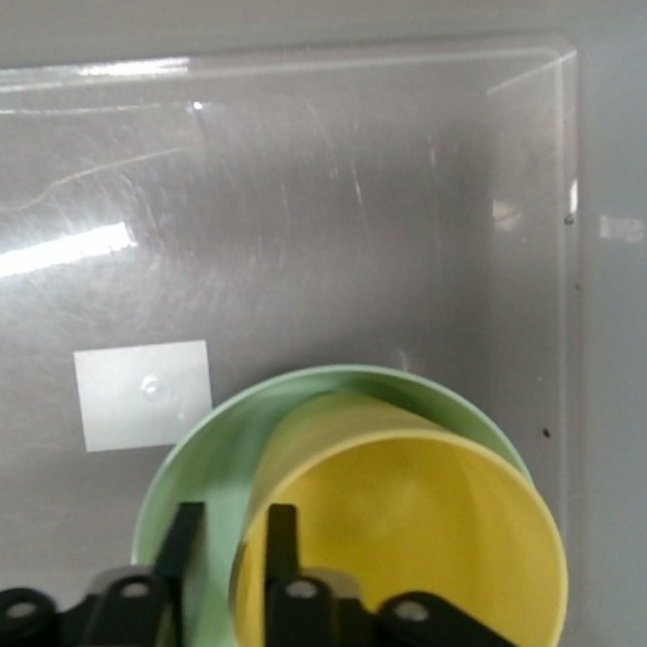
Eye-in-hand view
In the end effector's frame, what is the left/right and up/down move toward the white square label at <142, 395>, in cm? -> left: 3.5 cm, up: 3.2 cm
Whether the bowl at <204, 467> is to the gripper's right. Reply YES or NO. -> NO
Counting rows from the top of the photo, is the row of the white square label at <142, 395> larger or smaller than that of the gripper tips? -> smaller
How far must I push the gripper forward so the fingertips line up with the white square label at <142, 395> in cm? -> around 6.2 cm
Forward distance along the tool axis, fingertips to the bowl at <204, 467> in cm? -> around 4.4 cm
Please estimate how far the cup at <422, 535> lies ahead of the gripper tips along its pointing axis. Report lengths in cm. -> around 4.6 cm
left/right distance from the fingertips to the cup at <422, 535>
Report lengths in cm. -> right: 5.8 cm
